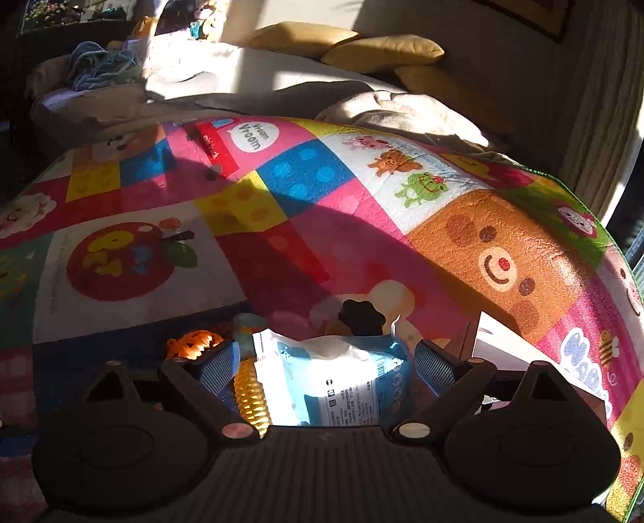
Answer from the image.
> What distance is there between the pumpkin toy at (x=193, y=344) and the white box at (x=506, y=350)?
Approximately 26.2 cm
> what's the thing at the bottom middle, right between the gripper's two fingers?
it's a blue and white plastic packet with printed text on it.
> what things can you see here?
colorful mat, blue and white packet, orange pumpkin-like toy, bumpy yellow item, white box, cushions, curtain, black gripper
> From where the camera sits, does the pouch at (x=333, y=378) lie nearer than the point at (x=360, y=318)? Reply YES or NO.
YES
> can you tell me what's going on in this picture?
a black gripper is in front of a colorful cartoon-patterned mat with a few small items on it, in a partly sunlit room with cushions at the back.
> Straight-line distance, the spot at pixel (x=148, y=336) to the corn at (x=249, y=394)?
Approximately 9.9 cm
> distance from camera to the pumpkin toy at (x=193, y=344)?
Approximately 17.9 cm
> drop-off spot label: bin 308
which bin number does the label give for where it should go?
bin 308
